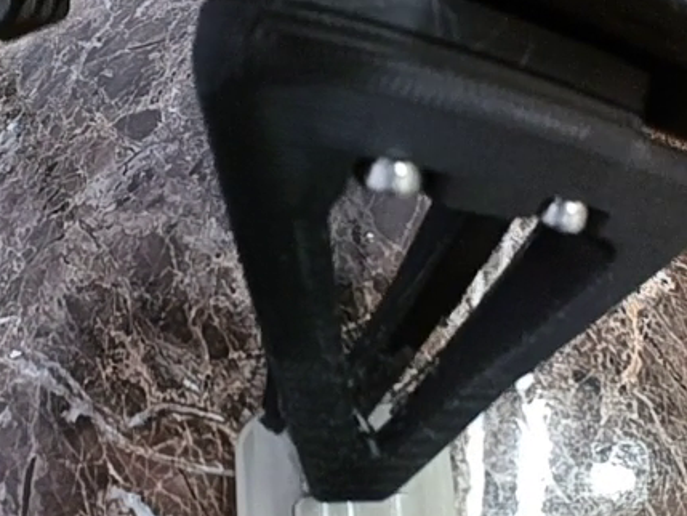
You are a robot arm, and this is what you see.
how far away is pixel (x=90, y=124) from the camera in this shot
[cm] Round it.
~19 cm

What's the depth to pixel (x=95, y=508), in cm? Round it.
~12 cm

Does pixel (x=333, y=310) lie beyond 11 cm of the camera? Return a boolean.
false

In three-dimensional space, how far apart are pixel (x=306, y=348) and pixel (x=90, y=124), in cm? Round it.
~16 cm

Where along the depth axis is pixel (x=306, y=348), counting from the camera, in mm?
~65 mm

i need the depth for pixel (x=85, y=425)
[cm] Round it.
~13 cm

